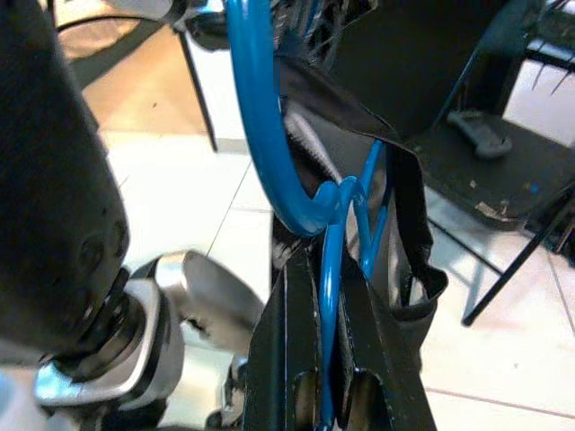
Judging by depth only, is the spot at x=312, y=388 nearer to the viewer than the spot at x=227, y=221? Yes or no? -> yes
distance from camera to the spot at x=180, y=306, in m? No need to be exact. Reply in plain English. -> The range from the camera to the spot at x=180, y=306 is 0.44 meters.
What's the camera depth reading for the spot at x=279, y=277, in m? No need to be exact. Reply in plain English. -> The scene depth at the spot at x=279, y=277 is 0.08 meters.
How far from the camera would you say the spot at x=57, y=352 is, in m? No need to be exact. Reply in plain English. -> The distance between the lens and the spot at x=57, y=352 is 0.26 meters.
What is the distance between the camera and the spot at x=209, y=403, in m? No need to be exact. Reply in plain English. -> The spot at x=209, y=403 appears at a camera distance of 0.85 meters.
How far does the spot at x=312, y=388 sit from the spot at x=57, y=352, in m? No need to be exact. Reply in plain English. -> Going straight from the spot at x=57, y=352 to the spot at x=312, y=388 covers 0.27 meters.
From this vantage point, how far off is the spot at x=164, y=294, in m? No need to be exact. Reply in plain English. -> The spot at x=164, y=294 lies at roughly 0.40 meters from the camera.
